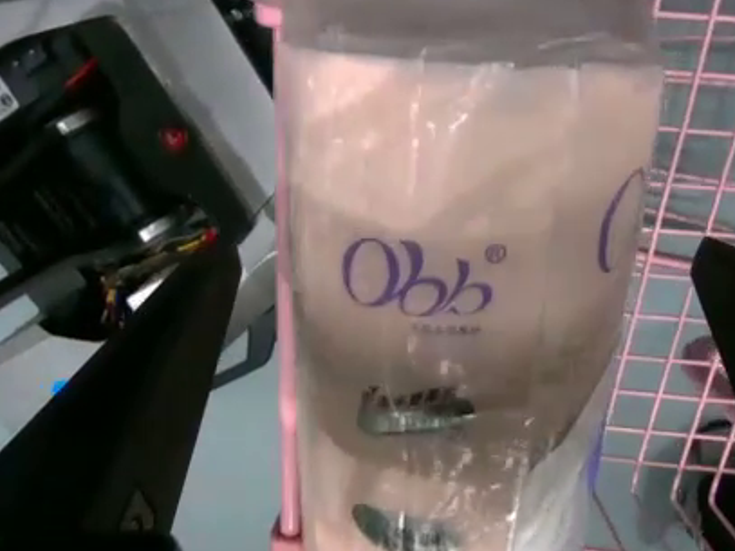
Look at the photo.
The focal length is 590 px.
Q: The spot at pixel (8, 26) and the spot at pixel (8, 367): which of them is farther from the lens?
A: The spot at pixel (8, 367)
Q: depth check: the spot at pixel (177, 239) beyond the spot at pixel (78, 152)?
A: Yes
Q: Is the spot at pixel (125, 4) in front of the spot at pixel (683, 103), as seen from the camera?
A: No
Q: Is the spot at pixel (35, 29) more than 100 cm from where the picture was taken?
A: No
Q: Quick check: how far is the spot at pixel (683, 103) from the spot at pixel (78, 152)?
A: Approx. 63.3 cm
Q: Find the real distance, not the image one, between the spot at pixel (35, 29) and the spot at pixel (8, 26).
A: Approx. 2.9 cm
